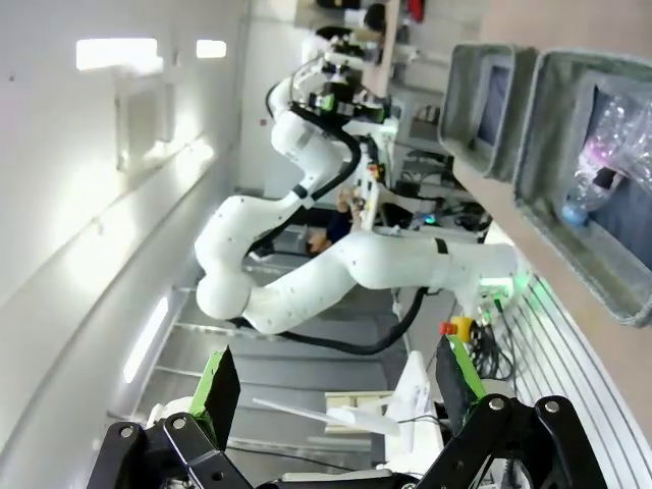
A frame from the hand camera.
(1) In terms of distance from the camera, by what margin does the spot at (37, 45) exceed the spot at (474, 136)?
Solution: 51 centimetres
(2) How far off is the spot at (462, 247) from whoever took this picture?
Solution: 81 centimetres
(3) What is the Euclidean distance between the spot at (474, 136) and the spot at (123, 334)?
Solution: 277 centimetres
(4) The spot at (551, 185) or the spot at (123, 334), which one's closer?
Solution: the spot at (551, 185)
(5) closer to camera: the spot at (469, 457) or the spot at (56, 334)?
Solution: the spot at (469, 457)
